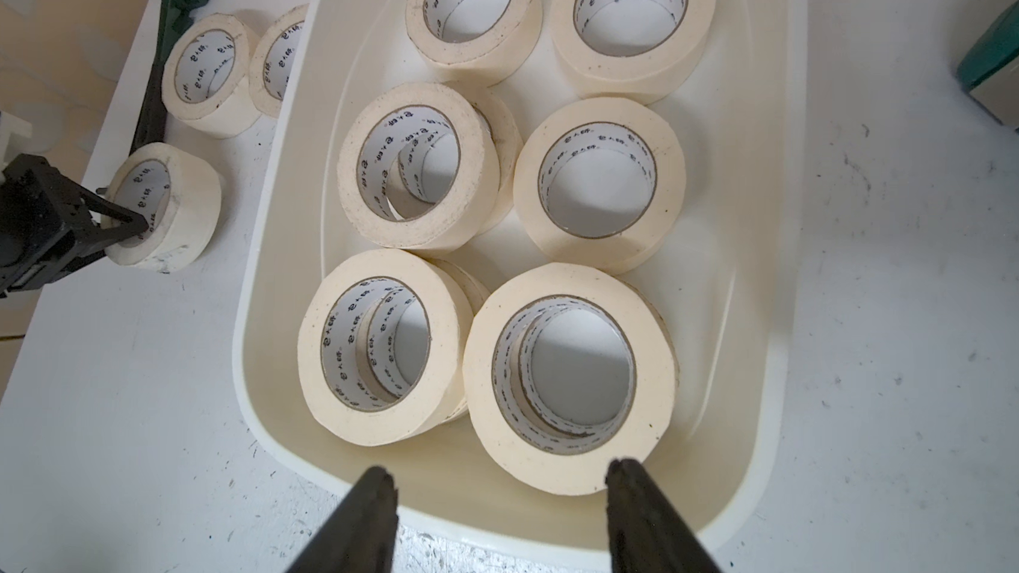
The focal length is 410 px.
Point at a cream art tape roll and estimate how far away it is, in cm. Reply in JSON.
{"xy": [631, 8], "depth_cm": 33.9}
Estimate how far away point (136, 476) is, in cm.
38.0
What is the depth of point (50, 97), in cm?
51.2
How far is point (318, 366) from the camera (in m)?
0.271
